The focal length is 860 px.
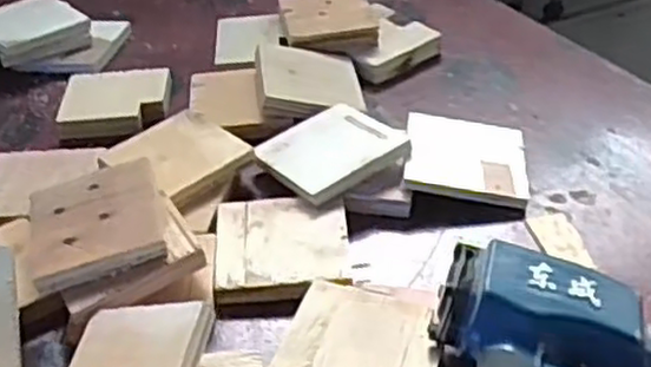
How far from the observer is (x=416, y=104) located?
0.738 m

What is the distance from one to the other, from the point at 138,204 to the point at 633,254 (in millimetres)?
331

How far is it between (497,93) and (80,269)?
0.395 metres

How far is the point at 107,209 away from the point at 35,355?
4.07 inches

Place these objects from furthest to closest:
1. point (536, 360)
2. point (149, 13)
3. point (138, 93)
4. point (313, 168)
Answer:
point (149, 13)
point (138, 93)
point (313, 168)
point (536, 360)

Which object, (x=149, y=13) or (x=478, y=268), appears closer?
(x=478, y=268)

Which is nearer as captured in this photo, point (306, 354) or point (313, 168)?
point (306, 354)

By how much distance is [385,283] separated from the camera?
578 mm

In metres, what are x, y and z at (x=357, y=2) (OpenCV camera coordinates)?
(0.030, -0.169, 0.809)

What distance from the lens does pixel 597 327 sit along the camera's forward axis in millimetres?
468

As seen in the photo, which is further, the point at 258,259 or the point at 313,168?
the point at 313,168

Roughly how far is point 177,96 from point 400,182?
0.799 feet

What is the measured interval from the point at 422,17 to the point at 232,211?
35.1cm

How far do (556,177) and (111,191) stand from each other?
0.325m

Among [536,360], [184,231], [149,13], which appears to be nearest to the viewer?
[536,360]

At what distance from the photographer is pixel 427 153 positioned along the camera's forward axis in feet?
2.110

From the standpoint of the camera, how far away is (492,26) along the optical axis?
83.7 centimetres

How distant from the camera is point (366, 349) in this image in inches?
19.73

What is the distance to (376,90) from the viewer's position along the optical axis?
76.2 cm

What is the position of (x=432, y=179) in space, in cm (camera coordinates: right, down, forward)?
(7.7, -0.3, 62.6)

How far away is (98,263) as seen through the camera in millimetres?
528

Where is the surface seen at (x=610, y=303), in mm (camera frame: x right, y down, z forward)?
(154, 65, 476)

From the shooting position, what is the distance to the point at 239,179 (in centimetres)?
66.0
